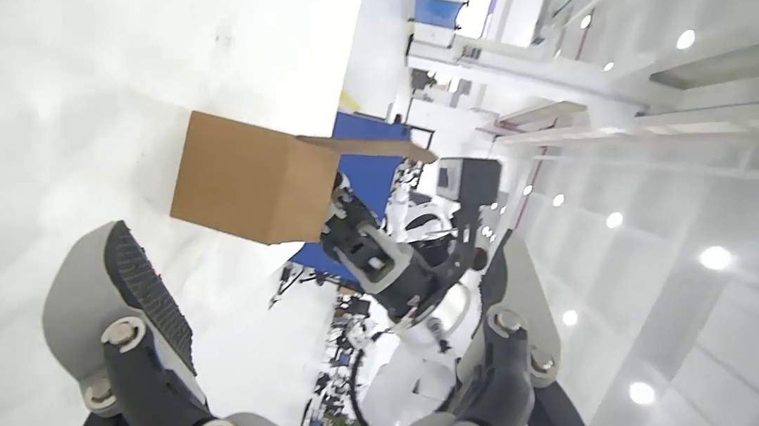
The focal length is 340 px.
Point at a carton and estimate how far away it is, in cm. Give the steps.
Position in the image: (241, 189)
Edge pixels: (295, 240), (309, 138)
Apparent span = √((309 - 295)² + (240 - 138)²) = 103 px
Actual span ≈ 7.6 cm
Distance from the camera = focal length · actual span / apparent span = 340 · 7.6 / 103 = 25.1 cm
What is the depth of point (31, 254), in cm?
15.1
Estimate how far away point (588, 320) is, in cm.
573.8
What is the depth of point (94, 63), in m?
0.156
